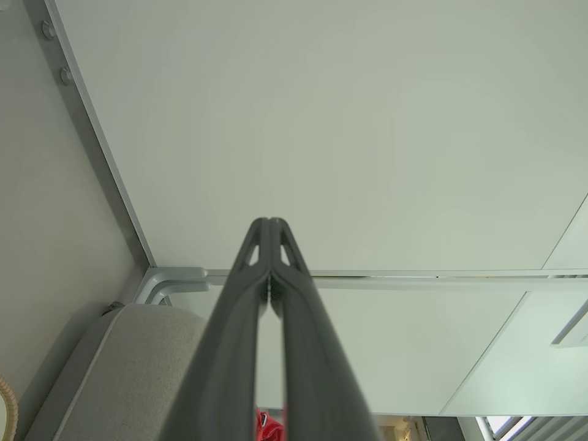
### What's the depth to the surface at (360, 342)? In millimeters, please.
Looks like 1048 mm.

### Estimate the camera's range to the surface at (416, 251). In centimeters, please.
The surface at (416, 251) sits about 82.0 cm away.

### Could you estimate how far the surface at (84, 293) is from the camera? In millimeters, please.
Depth: 662 mm.

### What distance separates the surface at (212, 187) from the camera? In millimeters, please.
Looks like 711 mm.

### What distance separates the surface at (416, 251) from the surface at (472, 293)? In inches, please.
They're about 8.9 in apart.

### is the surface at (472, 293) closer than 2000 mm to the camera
yep

